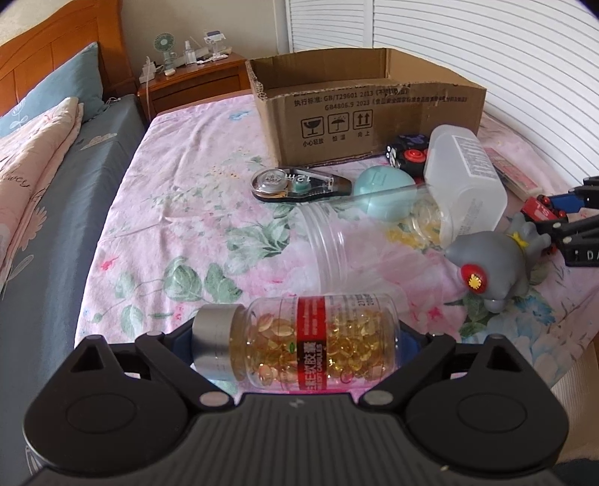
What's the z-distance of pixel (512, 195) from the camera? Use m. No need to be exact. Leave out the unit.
0.22
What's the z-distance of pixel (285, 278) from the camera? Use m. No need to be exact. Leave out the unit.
0.19
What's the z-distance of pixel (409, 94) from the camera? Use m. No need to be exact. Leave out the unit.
0.22
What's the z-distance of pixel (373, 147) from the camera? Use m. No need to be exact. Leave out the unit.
0.26
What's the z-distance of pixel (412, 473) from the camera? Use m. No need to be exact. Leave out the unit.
0.04
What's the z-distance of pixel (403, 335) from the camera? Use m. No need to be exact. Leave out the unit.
0.11
